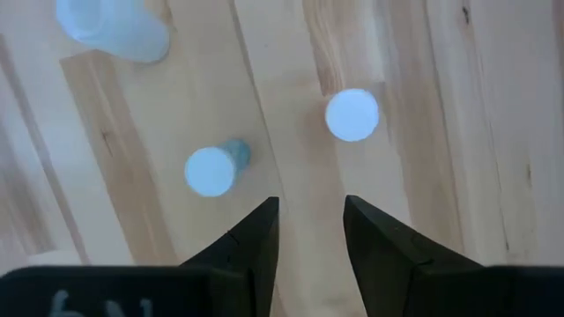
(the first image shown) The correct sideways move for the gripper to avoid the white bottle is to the right.
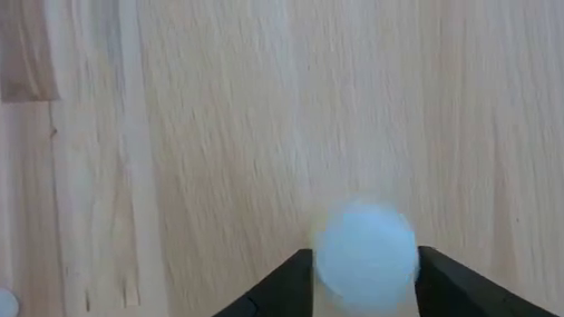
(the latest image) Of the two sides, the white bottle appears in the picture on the right.
